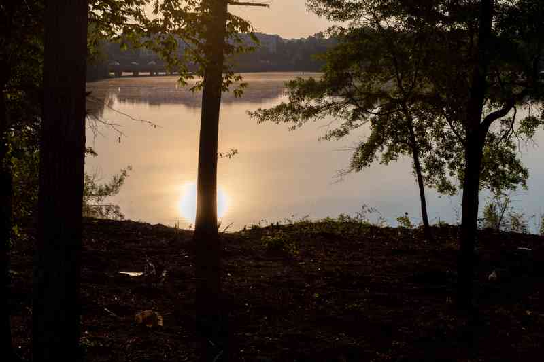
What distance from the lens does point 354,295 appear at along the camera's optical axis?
10648 mm

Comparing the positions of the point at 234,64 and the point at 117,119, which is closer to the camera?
the point at 234,64

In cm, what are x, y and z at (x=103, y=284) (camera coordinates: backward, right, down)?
(-1017, -300, 185)

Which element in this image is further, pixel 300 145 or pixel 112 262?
pixel 300 145

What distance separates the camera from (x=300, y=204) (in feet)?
137

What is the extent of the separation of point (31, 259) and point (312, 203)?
32060 mm

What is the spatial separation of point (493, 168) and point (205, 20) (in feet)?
34.5

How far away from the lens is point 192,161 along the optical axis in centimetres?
5562

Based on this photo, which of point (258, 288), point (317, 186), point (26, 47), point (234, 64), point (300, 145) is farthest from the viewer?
point (300, 145)

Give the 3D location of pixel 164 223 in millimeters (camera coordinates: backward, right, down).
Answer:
(-32781, -6135, 2415)

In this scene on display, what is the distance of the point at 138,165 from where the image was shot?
51438mm

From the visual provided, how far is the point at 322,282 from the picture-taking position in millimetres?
11469

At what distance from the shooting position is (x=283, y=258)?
13695 millimetres

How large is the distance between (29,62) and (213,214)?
5805 mm

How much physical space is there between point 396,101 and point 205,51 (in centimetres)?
791

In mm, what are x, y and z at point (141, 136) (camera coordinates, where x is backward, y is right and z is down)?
(-70312, -15999, -5514)

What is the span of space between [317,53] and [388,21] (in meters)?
2.34

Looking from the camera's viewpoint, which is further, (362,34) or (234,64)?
(362,34)

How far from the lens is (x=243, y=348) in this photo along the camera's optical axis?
26.1ft

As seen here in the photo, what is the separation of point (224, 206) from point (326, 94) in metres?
24.0

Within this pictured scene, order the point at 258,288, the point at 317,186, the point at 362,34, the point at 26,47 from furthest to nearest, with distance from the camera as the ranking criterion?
the point at 317,186
the point at 362,34
the point at 258,288
the point at 26,47

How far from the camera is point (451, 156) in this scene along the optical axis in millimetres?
16750

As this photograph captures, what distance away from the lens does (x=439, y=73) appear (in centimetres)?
1093
